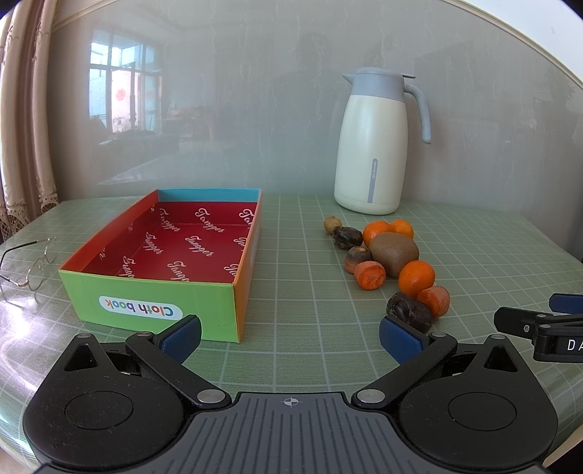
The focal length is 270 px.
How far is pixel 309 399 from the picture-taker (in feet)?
0.199

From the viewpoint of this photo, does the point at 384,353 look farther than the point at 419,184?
No

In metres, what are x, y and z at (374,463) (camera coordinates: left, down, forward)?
(-0.016, 0.041, 0.039)

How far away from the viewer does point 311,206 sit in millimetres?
488

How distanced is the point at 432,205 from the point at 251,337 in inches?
20.07

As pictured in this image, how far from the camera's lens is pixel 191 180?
56.2 cm

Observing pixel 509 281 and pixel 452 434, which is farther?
pixel 509 281

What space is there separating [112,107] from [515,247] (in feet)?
2.989

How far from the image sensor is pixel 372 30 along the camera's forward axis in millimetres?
407

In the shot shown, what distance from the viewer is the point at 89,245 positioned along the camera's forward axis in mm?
216

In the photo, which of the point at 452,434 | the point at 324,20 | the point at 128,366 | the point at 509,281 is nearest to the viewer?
the point at 452,434

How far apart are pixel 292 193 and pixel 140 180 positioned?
362 mm

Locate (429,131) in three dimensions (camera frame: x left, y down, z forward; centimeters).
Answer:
(-24.5, -21.6, 40.6)

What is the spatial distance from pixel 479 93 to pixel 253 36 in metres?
0.533

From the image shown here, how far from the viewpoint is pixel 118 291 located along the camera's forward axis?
0.175 meters

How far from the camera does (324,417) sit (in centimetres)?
5.4

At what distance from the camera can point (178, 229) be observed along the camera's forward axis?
375 mm

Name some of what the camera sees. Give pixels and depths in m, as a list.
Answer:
- brown kiwi (394, 252): 0.281 m
- open colourful box (160, 291): 0.174 m
